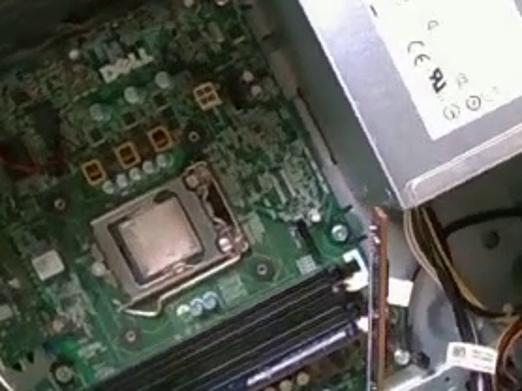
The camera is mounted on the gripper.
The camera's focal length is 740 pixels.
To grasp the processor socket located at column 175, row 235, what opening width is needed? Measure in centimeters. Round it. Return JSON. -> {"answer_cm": 7}
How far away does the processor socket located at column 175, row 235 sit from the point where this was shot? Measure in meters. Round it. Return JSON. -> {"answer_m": 0.37}
